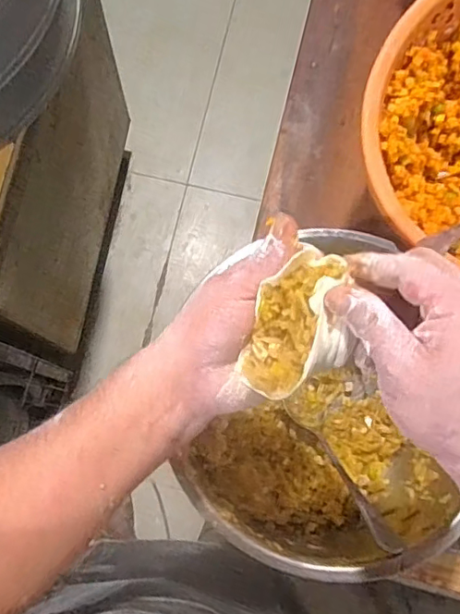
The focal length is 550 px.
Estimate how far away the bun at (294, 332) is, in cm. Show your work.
Opposite edges: (294, 254), (294, 393)
Actual size ~ 8.8 cm
Size in pixels = 393 - 254 = 139 px
Depth = focal length * actual size / size in pixels = 550 * 8.8 / 139 = 34.8 cm
